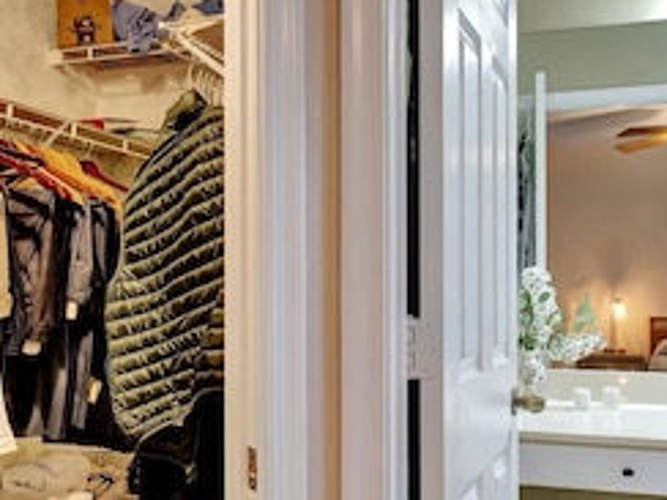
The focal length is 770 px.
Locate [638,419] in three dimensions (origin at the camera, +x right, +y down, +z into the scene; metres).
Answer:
(0.91, 0.51, 2.38)

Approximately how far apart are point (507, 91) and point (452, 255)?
2.31 ft

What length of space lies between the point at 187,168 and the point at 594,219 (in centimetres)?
156

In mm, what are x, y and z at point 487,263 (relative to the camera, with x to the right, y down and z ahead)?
(300, 29, 1547)

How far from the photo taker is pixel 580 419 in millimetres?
2388

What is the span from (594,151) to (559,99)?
217mm

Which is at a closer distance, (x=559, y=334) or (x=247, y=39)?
(x=247, y=39)

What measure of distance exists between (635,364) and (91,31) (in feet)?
7.35

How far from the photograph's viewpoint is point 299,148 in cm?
105

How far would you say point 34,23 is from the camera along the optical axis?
2.78 metres

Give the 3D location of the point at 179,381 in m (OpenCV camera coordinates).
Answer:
(-0.32, 0.27, 1.54)

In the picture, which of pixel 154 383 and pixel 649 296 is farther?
pixel 649 296

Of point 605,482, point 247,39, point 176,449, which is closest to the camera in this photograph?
point 247,39

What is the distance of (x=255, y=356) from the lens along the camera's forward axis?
3.29 ft

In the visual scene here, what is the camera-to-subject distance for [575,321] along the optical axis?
2625 mm

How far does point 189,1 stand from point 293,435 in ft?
7.81

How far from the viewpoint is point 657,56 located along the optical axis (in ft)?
8.51

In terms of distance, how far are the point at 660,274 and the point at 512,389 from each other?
3.41 ft

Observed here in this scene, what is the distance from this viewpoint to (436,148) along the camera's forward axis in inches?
47.1

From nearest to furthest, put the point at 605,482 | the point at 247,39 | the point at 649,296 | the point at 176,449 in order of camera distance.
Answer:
1. the point at 247,39
2. the point at 176,449
3. the point at 605,482
4. the point at 649,296

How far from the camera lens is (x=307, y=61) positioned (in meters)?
1.08

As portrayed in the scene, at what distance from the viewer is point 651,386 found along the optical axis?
258 cm

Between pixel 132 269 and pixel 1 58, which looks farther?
pixel 1 58
